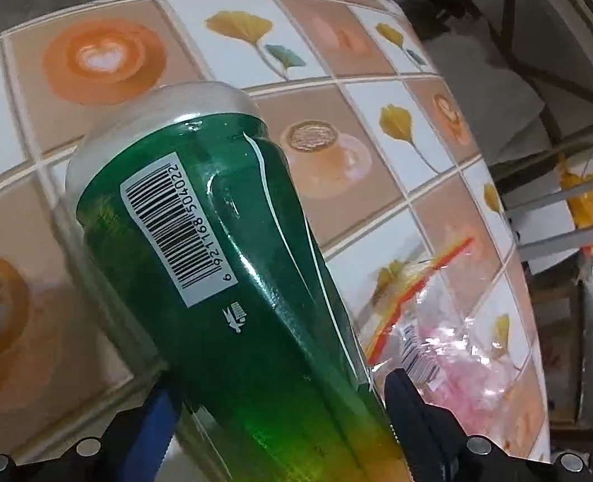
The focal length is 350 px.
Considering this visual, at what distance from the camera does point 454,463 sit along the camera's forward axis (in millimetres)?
65

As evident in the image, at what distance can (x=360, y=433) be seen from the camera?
0.090 m

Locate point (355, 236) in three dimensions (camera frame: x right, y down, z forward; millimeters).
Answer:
(34, -3, 204)

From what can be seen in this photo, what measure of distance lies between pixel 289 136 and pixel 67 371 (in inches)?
6.59

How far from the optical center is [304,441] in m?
0.086

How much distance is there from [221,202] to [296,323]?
0.036m

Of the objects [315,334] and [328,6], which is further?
[328,6]

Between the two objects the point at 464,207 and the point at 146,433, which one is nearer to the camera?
the point at 146,433

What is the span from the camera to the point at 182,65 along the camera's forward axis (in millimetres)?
178

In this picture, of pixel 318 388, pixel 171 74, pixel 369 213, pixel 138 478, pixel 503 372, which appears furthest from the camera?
pixel 503 372

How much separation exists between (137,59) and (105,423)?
0.606ft

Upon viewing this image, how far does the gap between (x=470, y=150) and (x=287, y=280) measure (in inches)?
13.05

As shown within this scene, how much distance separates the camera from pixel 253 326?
0.085 metres

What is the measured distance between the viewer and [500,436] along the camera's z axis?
9.22 inches

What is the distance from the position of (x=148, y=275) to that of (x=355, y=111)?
8.16 inches

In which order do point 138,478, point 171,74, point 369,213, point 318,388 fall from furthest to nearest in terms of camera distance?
1. point 369,213
2. point 171,74
3. point 318,388
4. point 138,478

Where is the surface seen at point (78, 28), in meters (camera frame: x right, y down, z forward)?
(-0.124, -0.133, 0.149)

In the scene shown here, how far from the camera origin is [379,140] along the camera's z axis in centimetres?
24.8

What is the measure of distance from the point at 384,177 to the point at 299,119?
0.071m

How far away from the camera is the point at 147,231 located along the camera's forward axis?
84mm

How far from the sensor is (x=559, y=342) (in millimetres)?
1000

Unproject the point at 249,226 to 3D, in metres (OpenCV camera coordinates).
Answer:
(-0.012, -0.004, 0.088)

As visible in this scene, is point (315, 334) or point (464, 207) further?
point (464, 207)
